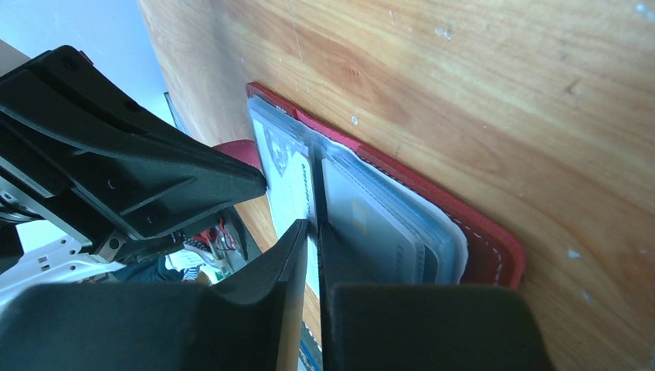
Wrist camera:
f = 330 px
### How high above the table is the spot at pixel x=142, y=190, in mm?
74 mm

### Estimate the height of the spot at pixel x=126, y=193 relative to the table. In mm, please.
82 mm

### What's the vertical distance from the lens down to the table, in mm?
59 mm

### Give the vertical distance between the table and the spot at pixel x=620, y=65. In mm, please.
0 mm

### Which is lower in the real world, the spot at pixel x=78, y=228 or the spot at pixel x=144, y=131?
The spot at pixel x=144, y=131

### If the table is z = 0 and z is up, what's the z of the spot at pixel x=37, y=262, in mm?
222 mm

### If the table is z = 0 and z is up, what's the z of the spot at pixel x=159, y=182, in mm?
64 mm

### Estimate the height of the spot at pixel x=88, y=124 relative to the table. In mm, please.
82 mm

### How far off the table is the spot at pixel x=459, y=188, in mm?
0 mm

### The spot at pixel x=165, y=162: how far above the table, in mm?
57 mm

